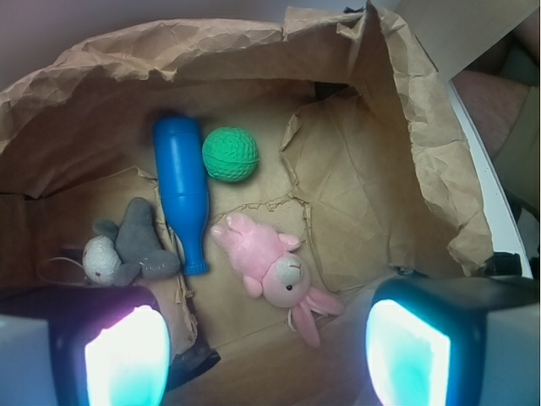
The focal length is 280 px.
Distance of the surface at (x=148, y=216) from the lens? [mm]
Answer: Approximately 202 millimetres
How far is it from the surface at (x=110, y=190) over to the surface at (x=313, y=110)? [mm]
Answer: Approximately 177 millimetres
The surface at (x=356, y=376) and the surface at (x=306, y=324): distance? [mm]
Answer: Approximately 63 millimetres
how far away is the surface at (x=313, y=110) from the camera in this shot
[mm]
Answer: Approximately 234 millimetres
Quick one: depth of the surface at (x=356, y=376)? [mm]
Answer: Approximately 211 millimetres
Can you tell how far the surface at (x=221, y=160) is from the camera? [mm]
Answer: Approximately 199 millimetres
